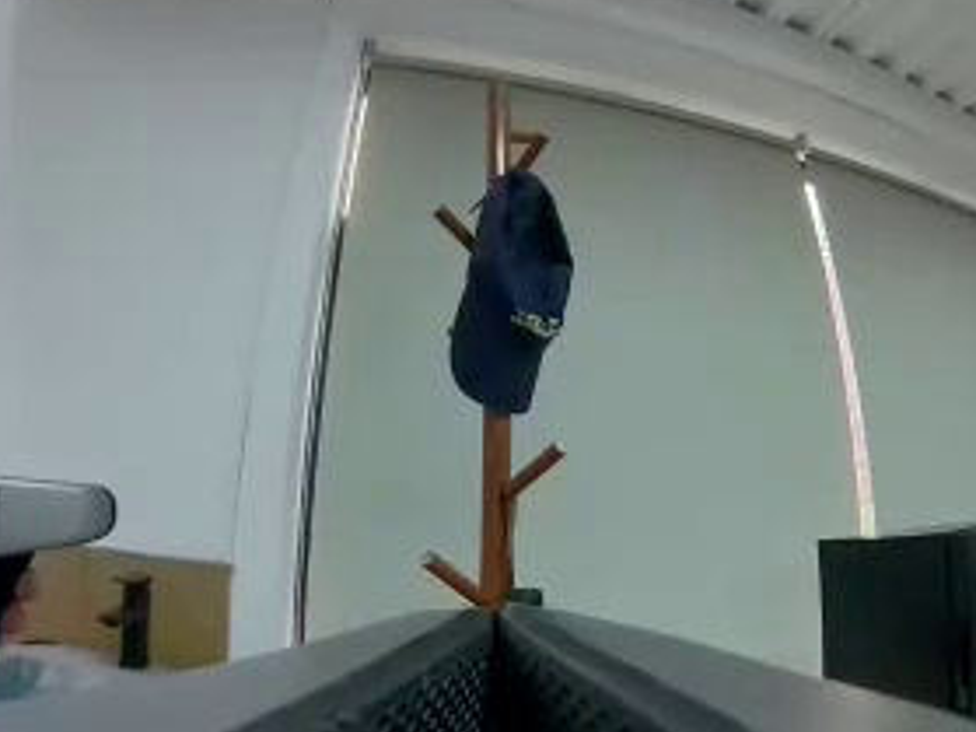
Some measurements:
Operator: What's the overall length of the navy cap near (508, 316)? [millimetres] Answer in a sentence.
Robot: The longest visible dimension of the navy cap near (508, 316) is 283 mm.
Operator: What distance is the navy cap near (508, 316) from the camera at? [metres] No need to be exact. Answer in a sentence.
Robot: The range from the camera to the navy cap near (508, 316) is 0.57 m.
